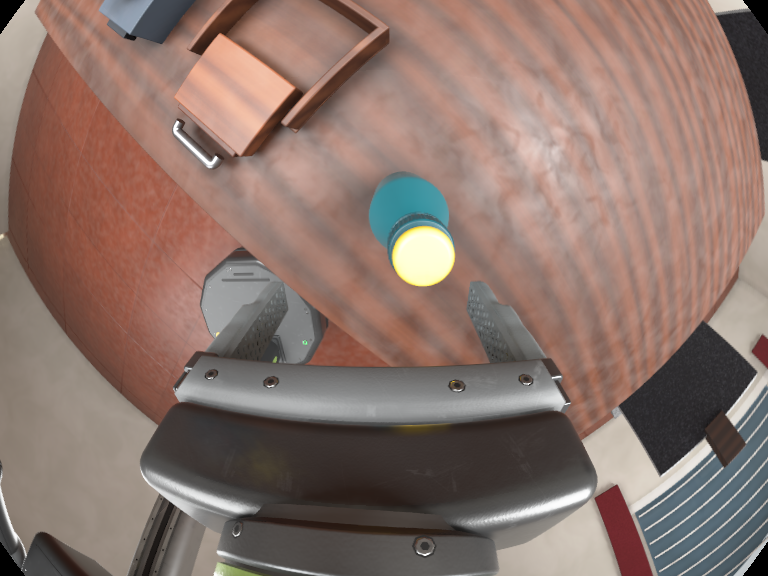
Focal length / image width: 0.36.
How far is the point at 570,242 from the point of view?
276mm

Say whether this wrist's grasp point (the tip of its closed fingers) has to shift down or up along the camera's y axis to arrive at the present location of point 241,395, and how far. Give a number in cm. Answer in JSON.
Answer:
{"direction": "down", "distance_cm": 2.4}

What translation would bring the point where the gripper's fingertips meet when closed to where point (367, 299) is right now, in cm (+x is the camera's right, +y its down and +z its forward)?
(-1.4, 0.8, 14.9)

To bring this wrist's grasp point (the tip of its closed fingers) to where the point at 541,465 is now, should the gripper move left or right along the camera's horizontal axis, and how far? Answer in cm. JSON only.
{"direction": "right", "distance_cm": 3.8}

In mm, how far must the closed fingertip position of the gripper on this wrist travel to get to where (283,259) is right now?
170

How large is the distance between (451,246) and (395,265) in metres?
0.02

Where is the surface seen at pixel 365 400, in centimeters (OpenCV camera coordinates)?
(-0.5, 2.8, 6.5)

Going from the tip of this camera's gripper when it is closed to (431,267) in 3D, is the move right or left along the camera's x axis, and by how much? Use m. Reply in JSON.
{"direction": "right", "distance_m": 0.024}

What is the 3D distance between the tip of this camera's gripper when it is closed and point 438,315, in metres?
0.17

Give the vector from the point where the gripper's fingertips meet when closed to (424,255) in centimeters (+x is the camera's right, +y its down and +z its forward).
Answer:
(2.1, -1.8, -5.4)

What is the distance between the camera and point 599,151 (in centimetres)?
22.4

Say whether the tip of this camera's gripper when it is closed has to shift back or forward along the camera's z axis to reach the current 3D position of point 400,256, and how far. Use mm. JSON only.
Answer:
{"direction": "back", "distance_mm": 54}

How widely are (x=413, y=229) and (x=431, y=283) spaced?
0.080ft

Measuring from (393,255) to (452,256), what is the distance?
24 mm

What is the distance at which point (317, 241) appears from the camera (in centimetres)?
28.2

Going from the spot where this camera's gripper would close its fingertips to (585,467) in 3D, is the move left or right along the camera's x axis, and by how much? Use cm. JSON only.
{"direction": "right", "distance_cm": 4.9}

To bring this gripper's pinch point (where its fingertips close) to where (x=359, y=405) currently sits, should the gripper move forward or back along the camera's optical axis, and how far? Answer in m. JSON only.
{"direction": "back", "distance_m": 0.100}

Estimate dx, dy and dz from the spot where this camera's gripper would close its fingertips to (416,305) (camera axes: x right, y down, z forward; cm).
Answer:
(4.2, 1.5, 15.1)

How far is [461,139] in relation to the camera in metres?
0.23

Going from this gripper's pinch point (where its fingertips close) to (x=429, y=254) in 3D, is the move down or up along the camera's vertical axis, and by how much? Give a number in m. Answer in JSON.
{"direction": "up", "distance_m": 0.018}
